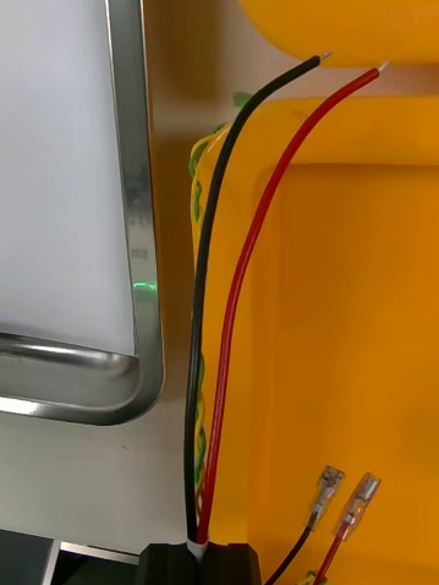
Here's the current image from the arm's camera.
I'd like to know how much farther point x=102, y=441 is than point x=307, y=250 from where the camera is.
1) 7.4cm
2) 12.1cm

1

So how far away from us is point x=411, y=512 in this picture?
1) 24.7cm
2) 45.5cm

1

What is the direct line distance between point x=307, y=250 and point x=300, y=376?
1) 6.2cm
2) 11.2cm

1

